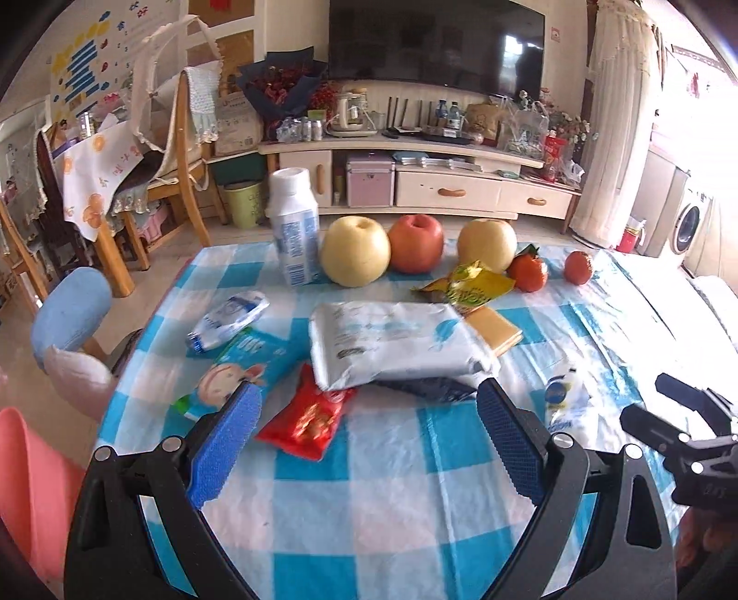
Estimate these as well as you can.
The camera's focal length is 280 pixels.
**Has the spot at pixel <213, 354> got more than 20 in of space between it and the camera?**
No

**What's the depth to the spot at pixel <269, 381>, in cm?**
~20 cm

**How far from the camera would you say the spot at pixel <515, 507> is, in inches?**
~6 in

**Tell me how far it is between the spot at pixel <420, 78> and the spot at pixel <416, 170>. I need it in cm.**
~56 cm

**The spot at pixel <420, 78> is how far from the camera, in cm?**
~111 cm

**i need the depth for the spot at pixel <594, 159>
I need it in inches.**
~44 in

